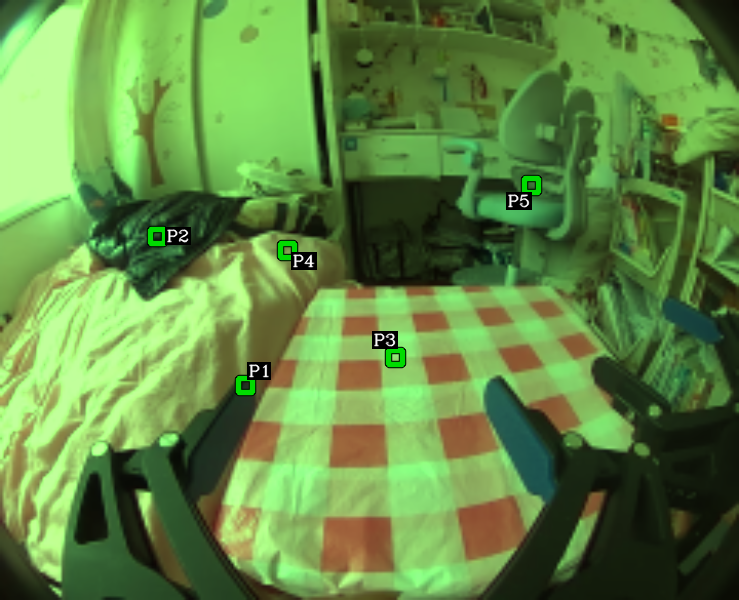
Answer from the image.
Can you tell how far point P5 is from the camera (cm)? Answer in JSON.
{"estimate_cm": 68.3}
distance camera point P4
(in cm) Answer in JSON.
{"estimate_cm": 62.6}
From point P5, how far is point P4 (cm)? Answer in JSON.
{"estimate_cm": 70.1}
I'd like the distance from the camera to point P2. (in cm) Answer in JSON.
{"estimate_cm": 62.3}
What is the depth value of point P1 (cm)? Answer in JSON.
{"estimate_cm": 10.5}
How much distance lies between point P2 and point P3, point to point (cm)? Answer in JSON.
{"estimate_cm": 71.8}
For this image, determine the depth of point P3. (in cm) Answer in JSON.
{"estimate_cm": 37.9}
